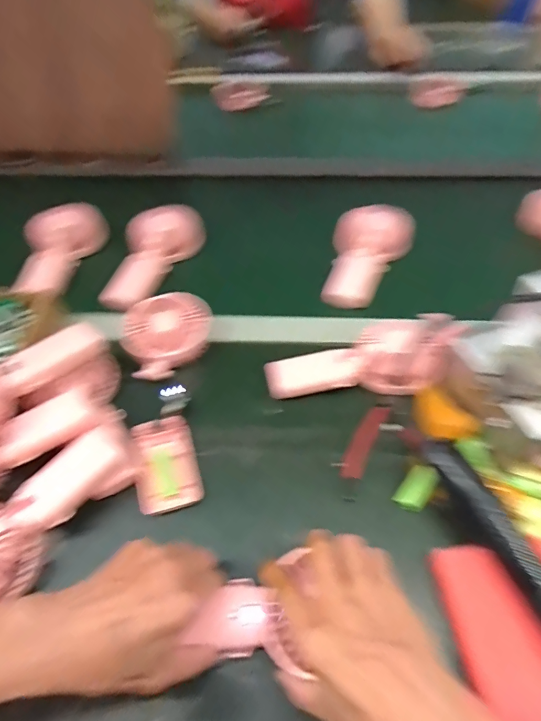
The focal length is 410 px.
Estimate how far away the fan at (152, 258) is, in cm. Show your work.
Opposite edges: (98, 300), (194, 209)
Real span ≈ 19.0 cm
Span in the image = sqrt((194 - 98)^2 + (300 - 209)^2) = 132 px
Depth = focal length * real span / span in the image = 410 * 19.0 / 132 = 59.0 cm
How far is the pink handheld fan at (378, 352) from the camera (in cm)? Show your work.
Opposite edges: (263, 368), (459, 336)
Real span ≈ 22.5 cm
Span in the image = sqrt((459 - 263)^2 + (368 - 336)^2) = 199 px
Depth = focal length * real span / span in the image = 410 * 22.5 / 199 = 46.4 cm
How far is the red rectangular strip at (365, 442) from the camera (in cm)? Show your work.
Opposite edges: (379, 404), (345, 479)
Real span ≈ 8.7 cm
Span in the image = sqrt((379 - 345)^2 + (479 - 404)^2) = 82 px
Depth = focal length * real span / span in the image = 410 * 8.7 / 82 = 43.5 cm
